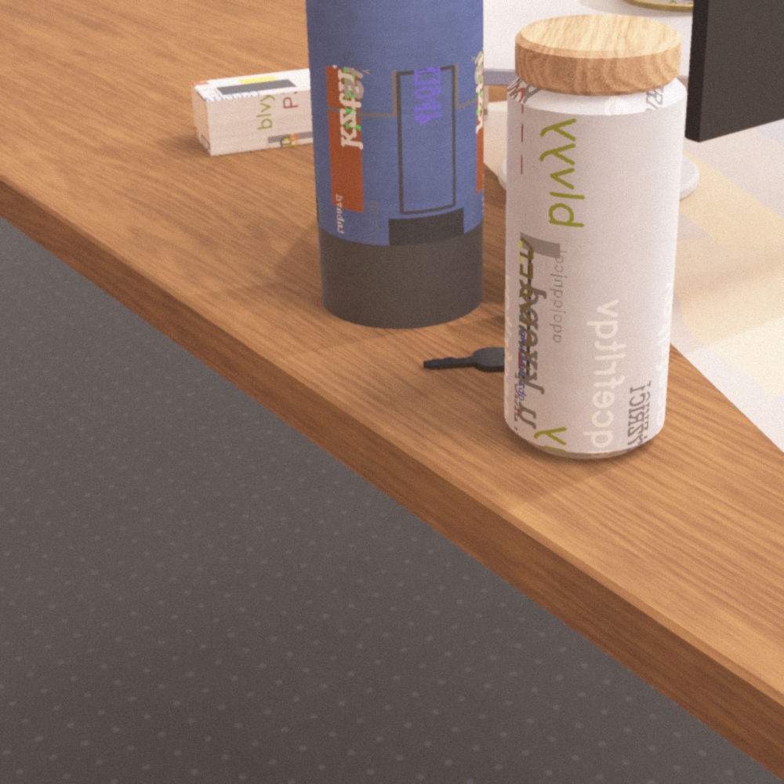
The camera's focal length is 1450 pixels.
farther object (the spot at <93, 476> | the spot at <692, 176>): spot at <93, 476>
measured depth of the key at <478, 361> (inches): 24.1
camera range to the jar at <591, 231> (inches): 19.5
